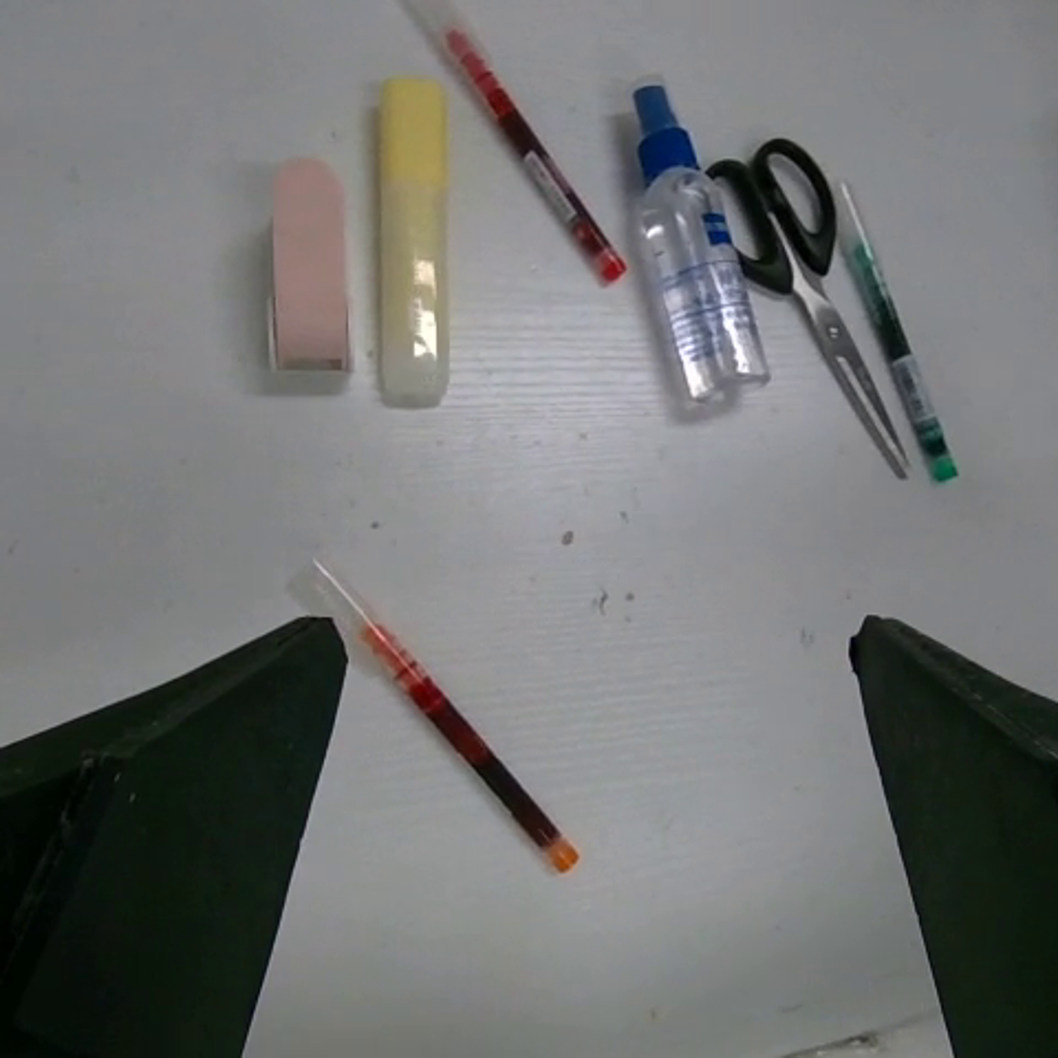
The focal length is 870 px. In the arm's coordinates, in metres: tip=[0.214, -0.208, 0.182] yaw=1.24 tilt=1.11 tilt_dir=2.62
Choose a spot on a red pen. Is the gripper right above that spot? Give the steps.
Red pen: pixel (554, 186)
Where the gripper would land: (451, 671)
Gap right in the picture ≈ 0.032 m
Gap up in the picture ≈ 0.188 m
Picture right, in the arm's axes = (cos(yaw), sin(yaw)) = (cos(1.24), sin(1.24)) = (0.325, 0.946)
Picture up, in the arm's axes = (-sin(yaw), cos(yaw)) = (-0.946, 0.325)
Move = gap right × picture right + gap up × picture up = 0.032 × (0.325, 0.946) + 0.188 × (-0.946, 0.325) = (-0.167, 0.091) m
Target = tip + move = (0.214, -0.208) + (-0.167, 0.091) = (0.047, -0.117) m
Distance to move = √((-0.167)² + 0.091²) = 0.190 m
Lined up (within 0.02 m)? 0.190 ≥ 0.02, so no
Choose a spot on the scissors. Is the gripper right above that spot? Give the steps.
Scissors: pixel (794, 258)
Where the gripper would land: (451, 671)
Gap right in the picture ≈ 0.139 m
Gap up in the picture ≈ 0.176 m
Picture right, in the arm's axes = (cos(yaw), sin(yaw)) = (cos(1.24), sin(1.24)) = (0.325, 0.946)
Picture up, in the arm's axes = (-sin(yaw), cos(yaw)) = (-0.946, 0.325)
Move = gap right × picture right + gap up × picture up = 0.139 × (0.325, 0.946) + 0.176 × (-0.946, 0.325) = (-0.121, 0.189) m
Target = tip + move = (0.214, -0.208) + (-0.121, 0.189) = (0.093, -0.019) m
Distance to move = √((-0.121)² + 0.189²) = 0.224 m
Lined up (within 0.02 m)? 0.224 ≥ 0.02, so no
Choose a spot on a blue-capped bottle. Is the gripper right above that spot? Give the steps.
Blue-capped bottle: pixel (693, 258)
Where the gripper would land: (451, 671)
Gap right in the picture ≈ 0.081 m
Gap up in the picture ≈ 0.155 m
Picture right, in the arm's axes = (cos(yaw), sin(yaw)) = (cos(1.24), sin(1.24)) = (0.325, 0.946)
Picture up, in the arm's axes = (-sin(yaw), cos(yaw)) = (-0.946, 0.325)
Move = gap right × picture right + gap up × picture up = 0.081 × (0.325, 0.946) + 0.155 × (-0.946, 0.325) = (-0.120, 0.127) m
Target = tip + move = (0.214, -0.208) + (-0.120, 0.127) = (0.094, -0.081) m
Distance to move = √((-0.120)² + 0.127²) = 0.175 m
Lined up (within 0.02 m)? 0.175 ≥ 0.02, so no
